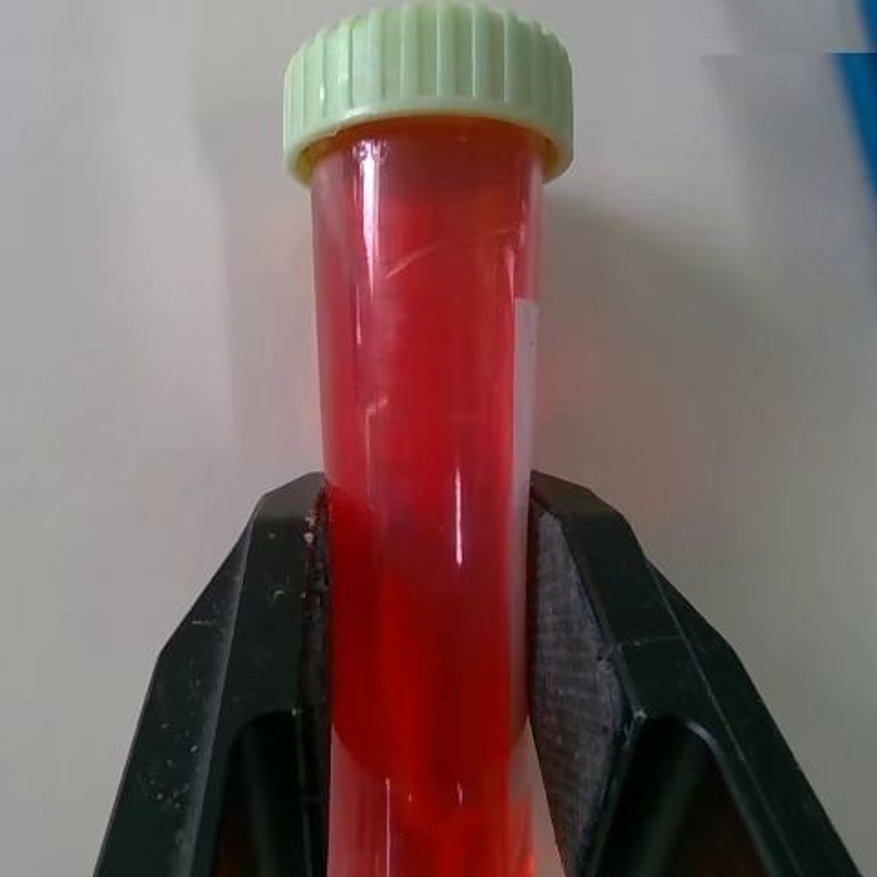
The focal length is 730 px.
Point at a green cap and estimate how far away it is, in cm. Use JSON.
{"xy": [415, 59], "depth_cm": 7.6}
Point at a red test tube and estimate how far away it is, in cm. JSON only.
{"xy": [428, 114], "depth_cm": 7.6}
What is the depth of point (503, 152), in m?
0.081
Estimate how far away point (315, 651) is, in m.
0.073
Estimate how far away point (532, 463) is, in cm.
9.7
